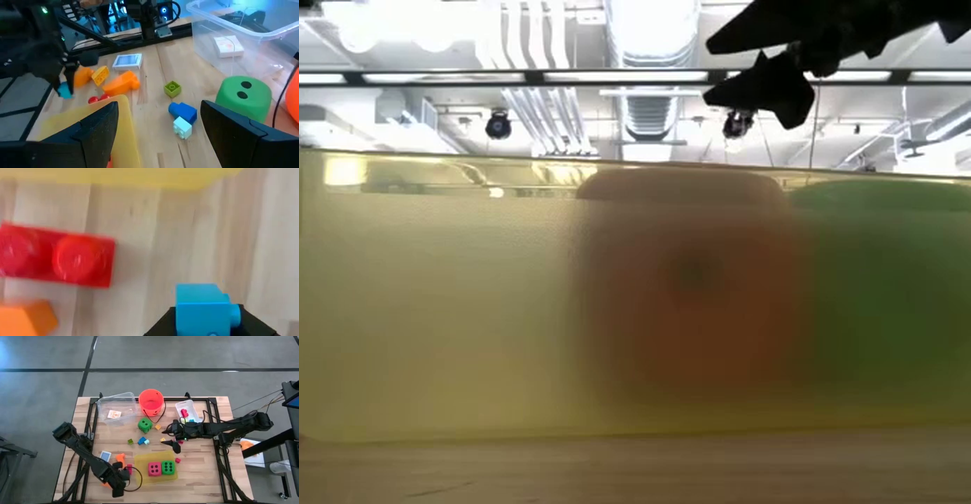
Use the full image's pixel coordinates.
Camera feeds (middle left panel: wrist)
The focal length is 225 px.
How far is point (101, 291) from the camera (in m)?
0.154
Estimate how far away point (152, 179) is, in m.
0.142
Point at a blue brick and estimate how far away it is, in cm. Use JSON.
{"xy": [204, 335], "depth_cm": 8.0}
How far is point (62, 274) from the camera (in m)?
0.116
